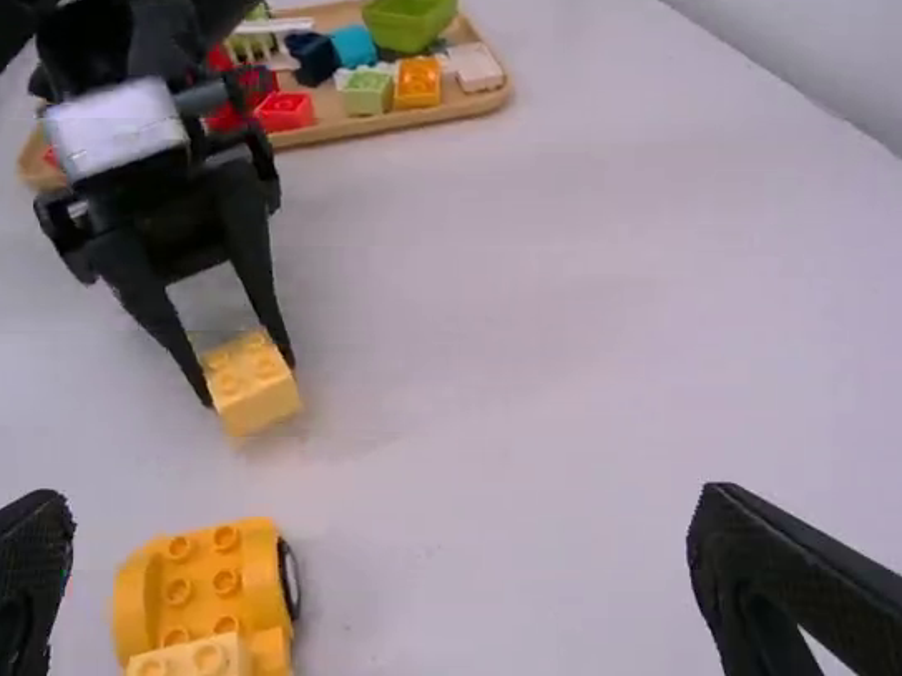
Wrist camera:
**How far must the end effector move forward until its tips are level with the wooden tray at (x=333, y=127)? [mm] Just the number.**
404

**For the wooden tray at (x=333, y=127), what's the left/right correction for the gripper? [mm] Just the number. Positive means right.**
-37

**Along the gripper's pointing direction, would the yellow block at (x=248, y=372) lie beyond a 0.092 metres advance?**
Yes.

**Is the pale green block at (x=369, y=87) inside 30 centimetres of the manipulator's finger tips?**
No.

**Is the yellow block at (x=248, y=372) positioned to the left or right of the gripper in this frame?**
left

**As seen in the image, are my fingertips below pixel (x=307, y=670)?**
No.

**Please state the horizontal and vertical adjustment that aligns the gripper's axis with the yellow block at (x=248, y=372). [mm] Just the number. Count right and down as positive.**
(-55, 75)

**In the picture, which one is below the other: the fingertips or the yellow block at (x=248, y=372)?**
The fingertips.

